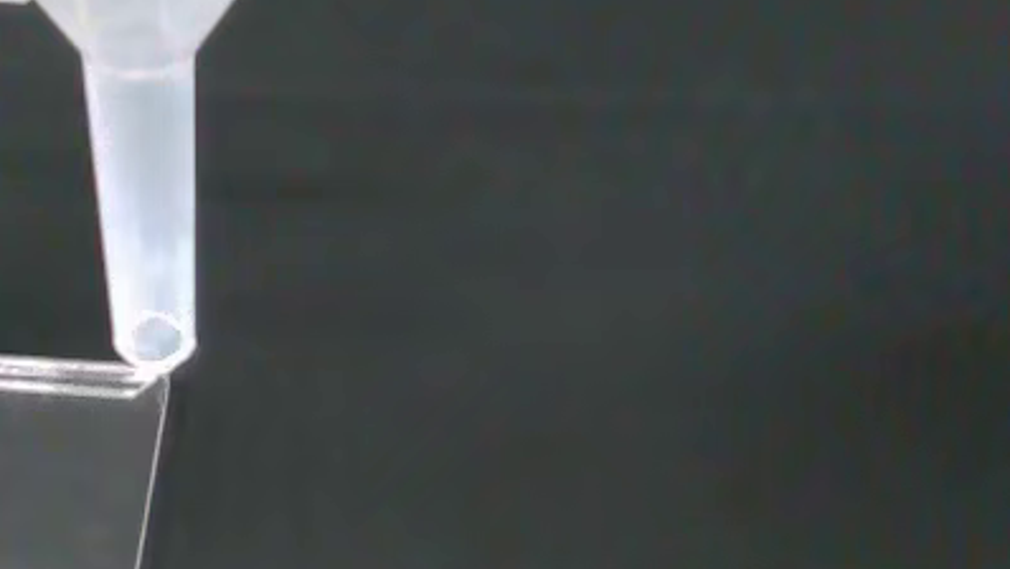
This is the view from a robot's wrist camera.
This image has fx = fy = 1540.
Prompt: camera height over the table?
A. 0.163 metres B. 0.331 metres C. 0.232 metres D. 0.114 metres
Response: B

